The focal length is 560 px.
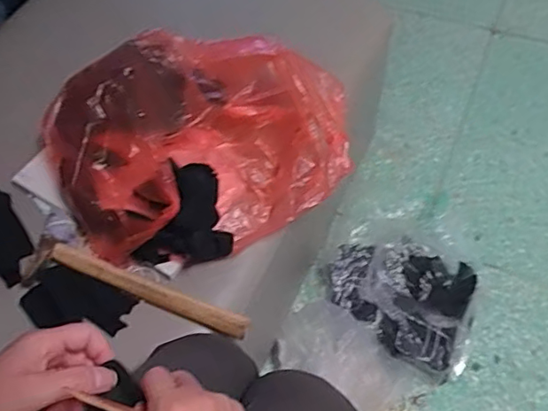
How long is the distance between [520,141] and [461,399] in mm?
597

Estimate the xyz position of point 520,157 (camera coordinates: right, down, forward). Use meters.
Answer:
(0.537, -0.105, 1.214)

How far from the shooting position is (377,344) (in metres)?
0.959

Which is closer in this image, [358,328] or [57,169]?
[57,169]

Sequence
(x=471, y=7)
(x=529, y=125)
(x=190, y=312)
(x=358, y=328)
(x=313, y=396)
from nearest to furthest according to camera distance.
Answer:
(x=313, y=396)
(x=190, y=312)
(x=358, y=328)
(x=529, y=125)
(x=471, y=7)

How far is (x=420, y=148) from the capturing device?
1.245 m

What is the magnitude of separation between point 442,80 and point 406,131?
0.194 m

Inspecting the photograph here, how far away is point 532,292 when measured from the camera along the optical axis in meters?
1.059

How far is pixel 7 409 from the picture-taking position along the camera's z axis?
14.49 inches

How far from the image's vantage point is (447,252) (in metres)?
1.002

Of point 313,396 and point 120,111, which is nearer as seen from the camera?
point 313,396

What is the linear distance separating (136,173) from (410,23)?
0.991m

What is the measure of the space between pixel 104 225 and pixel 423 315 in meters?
0.571

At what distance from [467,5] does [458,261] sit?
824 mm

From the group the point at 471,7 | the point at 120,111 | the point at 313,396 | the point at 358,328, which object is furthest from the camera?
the point at 471,7

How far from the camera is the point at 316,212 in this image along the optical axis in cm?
116.5

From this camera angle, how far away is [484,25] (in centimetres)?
145.6

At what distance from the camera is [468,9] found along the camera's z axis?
4.879ft

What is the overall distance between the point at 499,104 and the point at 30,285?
42.28 inches

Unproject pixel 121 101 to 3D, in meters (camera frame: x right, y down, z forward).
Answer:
(-0.202, -0.138, 0.741)

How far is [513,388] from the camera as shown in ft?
3.163

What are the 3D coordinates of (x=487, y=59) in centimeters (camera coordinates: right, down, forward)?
(53.0, -36.2, 138.7)
